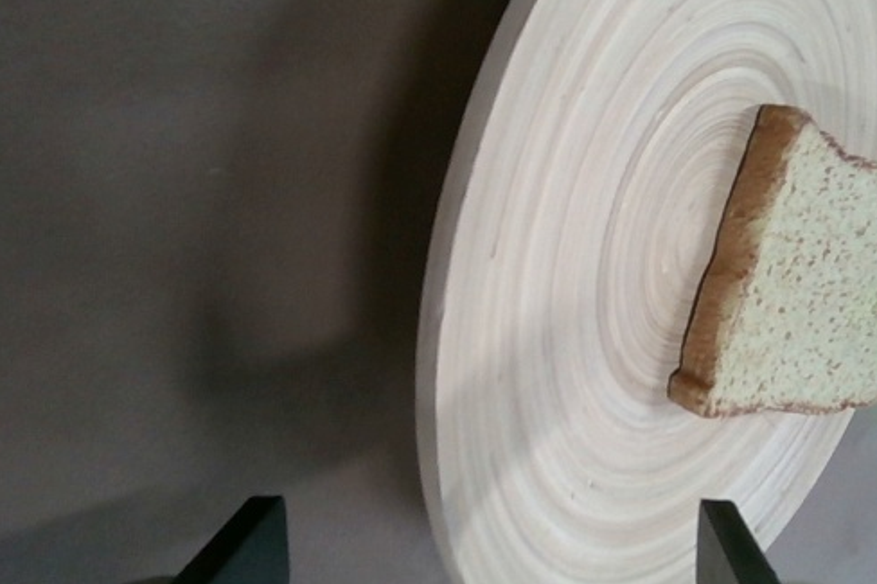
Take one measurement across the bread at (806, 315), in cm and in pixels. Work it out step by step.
True size ~ 10.6 cm
Opposite edges: (777, 409), (857, 159)
Apparent size = sqrt((857 - 777)**2 + (409 - 159)**2) = 262 px
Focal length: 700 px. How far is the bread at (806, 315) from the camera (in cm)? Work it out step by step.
Distance from the camera = focal length * true size / apparent size = 700 * 10.6 / 262 = 28.3 cm
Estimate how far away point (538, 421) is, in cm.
20.4
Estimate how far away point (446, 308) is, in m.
0.137
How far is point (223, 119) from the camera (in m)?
0.134
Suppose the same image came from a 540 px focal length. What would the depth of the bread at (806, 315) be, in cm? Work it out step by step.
Distance from the camera = focal length * true size / apparent size = 540 * 10.6 / 262 = 21.8 cm
